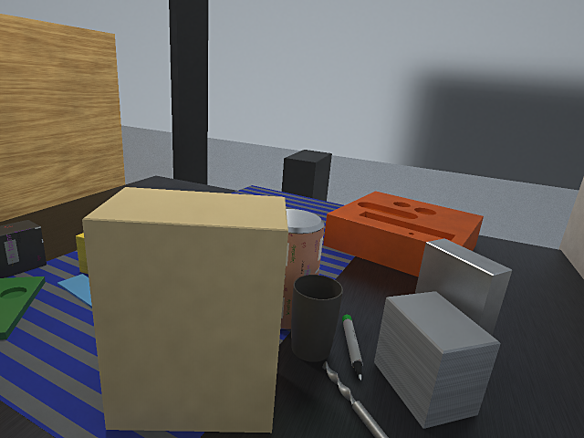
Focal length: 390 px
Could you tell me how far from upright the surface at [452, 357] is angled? ~1°.
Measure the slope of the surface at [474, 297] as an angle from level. ~90°.
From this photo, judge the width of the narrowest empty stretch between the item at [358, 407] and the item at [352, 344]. ~1.6 cm.
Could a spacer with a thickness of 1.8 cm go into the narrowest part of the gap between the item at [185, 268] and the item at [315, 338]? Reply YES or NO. YES.
